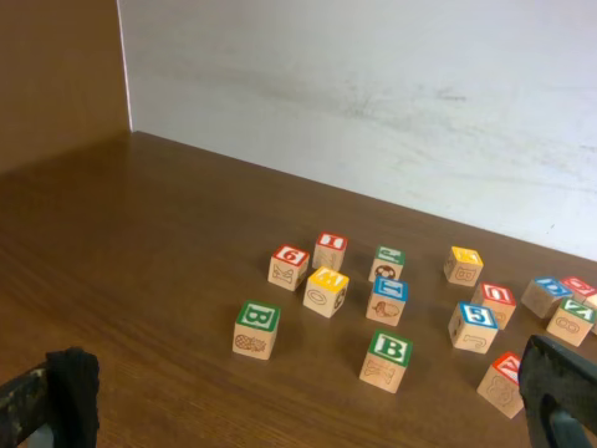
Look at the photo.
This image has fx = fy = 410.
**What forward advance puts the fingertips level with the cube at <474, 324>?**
~211 mm

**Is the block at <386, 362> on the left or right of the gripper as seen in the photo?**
Right

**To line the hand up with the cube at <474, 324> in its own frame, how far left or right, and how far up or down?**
Right: 157 mm; down: 163 mm

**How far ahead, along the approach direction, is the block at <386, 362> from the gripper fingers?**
~158 mm

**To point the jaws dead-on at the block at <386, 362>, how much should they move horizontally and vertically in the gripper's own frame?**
Right: 68 mm; down: 155 mm

